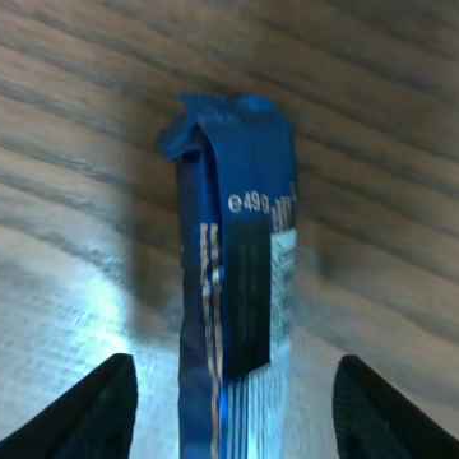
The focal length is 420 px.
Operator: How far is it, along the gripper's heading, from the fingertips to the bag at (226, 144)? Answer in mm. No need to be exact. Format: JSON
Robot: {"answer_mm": 13}
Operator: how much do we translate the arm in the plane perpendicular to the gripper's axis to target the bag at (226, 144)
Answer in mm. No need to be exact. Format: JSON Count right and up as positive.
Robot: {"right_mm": 0, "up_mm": 51}
